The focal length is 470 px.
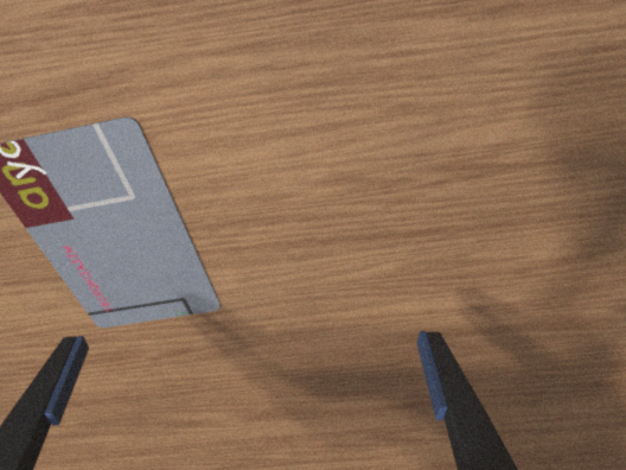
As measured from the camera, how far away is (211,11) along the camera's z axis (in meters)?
0.119

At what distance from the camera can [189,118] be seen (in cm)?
13.7

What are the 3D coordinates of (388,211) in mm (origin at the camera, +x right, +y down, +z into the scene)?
(26, -8, 163)

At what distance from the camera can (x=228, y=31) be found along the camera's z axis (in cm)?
12.3

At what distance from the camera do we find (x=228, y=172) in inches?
5.89

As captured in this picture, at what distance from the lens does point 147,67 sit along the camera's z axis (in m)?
0.127

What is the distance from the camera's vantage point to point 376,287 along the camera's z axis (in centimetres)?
18.6

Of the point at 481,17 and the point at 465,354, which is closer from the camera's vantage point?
the point at 481,17

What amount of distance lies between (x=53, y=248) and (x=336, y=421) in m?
0.164

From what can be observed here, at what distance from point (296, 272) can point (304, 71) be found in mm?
77

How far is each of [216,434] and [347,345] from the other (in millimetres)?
101

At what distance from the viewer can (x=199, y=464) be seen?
27.4cm

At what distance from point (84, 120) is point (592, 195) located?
0.542ft

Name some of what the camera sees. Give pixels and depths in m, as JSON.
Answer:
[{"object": "card", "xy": [103, 220], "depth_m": 0.158}]

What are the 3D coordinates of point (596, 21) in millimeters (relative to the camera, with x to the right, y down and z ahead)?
(75, -56, 126)

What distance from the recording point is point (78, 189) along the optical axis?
0.150 metres
